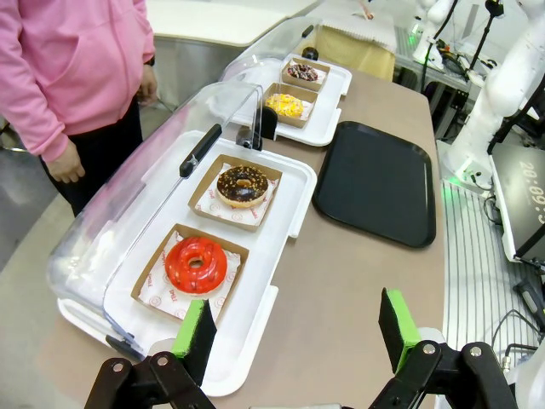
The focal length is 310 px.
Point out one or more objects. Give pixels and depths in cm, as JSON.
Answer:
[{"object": "red donut", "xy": [197, 263], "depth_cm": 44.8}, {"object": "black tray", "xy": [376, 181], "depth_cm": 65.9}]

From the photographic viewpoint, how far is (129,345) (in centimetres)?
34.0

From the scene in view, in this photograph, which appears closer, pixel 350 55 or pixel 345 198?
pixel 345 198

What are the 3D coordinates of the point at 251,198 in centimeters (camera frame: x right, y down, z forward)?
(-3.7, -1.8, 53.9)

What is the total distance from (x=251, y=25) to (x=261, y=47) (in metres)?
0.752

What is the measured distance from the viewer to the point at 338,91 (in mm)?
880

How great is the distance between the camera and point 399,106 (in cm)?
90.8

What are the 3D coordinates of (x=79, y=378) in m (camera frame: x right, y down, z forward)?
(-0.273, 0.239, 0.328)

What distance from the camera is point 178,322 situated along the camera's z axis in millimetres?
403

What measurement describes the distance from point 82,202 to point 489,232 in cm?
127.3

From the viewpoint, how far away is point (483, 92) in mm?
768

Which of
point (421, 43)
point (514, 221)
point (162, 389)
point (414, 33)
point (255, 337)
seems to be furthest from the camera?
point (414, 33)

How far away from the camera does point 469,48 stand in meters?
1.924

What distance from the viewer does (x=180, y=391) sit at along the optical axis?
7.9 centimetres

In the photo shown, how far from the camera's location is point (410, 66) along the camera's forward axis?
159.5 centimetres

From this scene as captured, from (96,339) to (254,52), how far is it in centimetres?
63.9

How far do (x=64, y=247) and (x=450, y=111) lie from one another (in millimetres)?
2142

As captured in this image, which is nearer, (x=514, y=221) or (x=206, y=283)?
(x=206, y=283)
